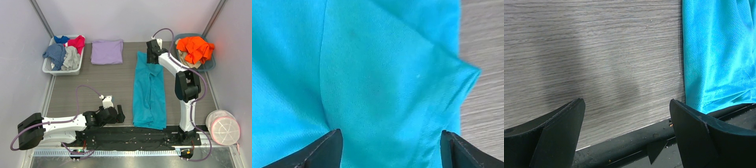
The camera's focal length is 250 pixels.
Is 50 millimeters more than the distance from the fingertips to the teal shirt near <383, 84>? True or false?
false
